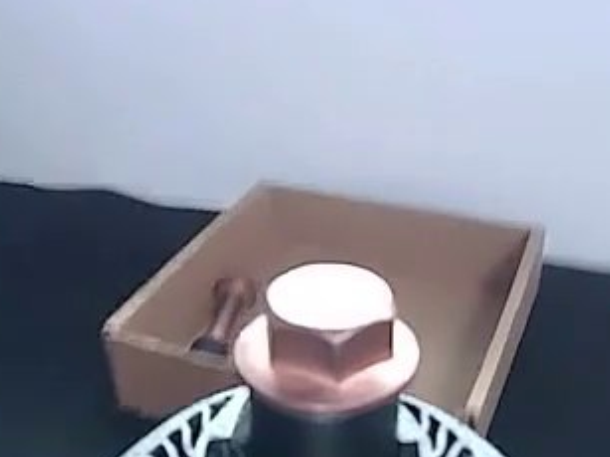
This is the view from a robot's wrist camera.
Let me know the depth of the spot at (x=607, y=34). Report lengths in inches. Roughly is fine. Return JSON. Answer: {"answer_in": 17}
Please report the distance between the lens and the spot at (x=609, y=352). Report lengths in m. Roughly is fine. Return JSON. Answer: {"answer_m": 0.42}
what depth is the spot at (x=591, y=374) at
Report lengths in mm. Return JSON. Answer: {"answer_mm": 401}
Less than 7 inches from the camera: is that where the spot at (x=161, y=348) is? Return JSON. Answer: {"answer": false}
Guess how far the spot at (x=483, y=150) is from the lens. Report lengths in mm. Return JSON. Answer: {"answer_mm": 472}
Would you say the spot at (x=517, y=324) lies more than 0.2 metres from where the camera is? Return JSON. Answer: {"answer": true}
